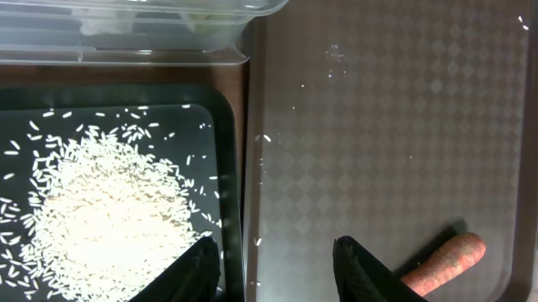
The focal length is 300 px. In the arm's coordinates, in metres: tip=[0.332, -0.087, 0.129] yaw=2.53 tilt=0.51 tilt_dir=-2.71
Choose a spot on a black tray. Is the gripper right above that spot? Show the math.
Black tray: at (19, 105)
Where the gripper would land: (224, 187)
Gap right in the picture ≈ -0.131 m
Gap up in the picture ≈ 0.057 m
Picture right, in the arm's axes = (cos(yaw), sin(yaw)) = (cos(2.53), sin(2.53)) = (-0.819, 0.574)
Picture up, in the arm's axes = (-sin(yaw), cos(yaw)) = (-0.574, -0.819)
Move = gap right × picture right + gap up × picture up = -0.131 × (-0.819, 0.574) + 0.057 × (-0.574, -0.819) = (0.075, -0.122) m
Goal = tip + move = (0.332, -0.087) + (0.075, -0.122) = (0.407, -0.209) m
Distance to move = √(0.075² + (-0.122)²) = 0.143 m
Lined up (within 0.02 m)? 0.143 ≥ 0.02, so no
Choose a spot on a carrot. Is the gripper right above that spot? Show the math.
Carrot: at (458, 255)
Where the gripper would land: (224, 187)
Gap right in the picture ≈ 0.201 m
Gap up in the picture ≈ -0.063 m
Picture right, in the arm's axes = (cos(yaw), sin(yaw)) = (cos(2.53), sin(2.53)) = (-0.819, 0.574)
Picture up, in the arm's axes = (-sin(yaw), cos(yaw)) = (-0.574, -0.819)
Move = gap right × picture right + gap up × picture up = 0.201 × (-0.819, 0.574) + (-0.063) × (-0.574, -0.819) = (-0.128, 0.167) m
Goal = tip + move = (0.332, -0.087) + (-0.128, 0.167) = (0.204, 0.080) m
Distance to move = √((-0.128)² + 0.167²) = 0.210 m
Lined up (within 0.02 m)? 0.210 ≥ 0.02, so no
